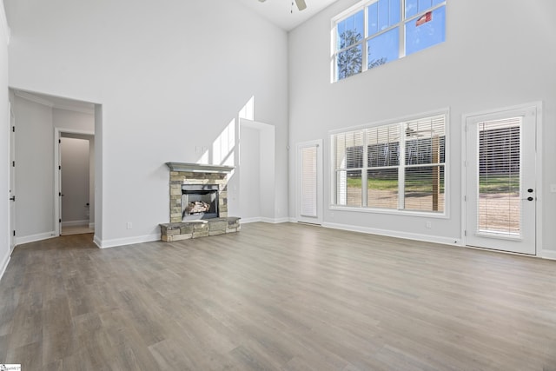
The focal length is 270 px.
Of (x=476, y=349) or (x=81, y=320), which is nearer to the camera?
(x=476, y=349)

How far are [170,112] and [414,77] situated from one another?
5.07 m

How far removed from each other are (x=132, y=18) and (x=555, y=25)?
6981 mm

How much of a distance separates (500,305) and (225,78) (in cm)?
647

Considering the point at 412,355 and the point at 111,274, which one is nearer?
the point at 412,355

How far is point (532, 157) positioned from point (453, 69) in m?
2.00

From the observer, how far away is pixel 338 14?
683 centimetres

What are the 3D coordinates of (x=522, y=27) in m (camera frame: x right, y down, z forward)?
(3.82, -2.47, 4.18)

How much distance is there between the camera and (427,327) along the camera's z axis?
80.0 inches

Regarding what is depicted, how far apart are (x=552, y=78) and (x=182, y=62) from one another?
6485mm

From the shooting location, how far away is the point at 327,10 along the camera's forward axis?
7074 millimetres

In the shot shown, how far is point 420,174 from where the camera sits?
5395 mm

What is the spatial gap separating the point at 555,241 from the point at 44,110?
9.40 m

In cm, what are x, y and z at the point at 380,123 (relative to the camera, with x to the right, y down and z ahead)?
(229, -137, 595)

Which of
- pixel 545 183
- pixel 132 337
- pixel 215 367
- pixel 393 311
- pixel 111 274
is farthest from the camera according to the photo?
pixel 545 183

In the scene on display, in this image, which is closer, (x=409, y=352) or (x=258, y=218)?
(x=409, y=352)

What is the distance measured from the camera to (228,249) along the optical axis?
4.59 meters

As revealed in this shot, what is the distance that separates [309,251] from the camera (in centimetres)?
446

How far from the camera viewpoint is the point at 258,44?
7395 millimetres

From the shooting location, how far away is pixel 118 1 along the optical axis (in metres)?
4.93

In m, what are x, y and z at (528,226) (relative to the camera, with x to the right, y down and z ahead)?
(3.85, 0.63, 4.10)

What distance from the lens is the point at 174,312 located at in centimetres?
231

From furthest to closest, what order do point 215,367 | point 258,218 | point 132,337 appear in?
1. point 258,218
2. point 132,337
3. point 215,367
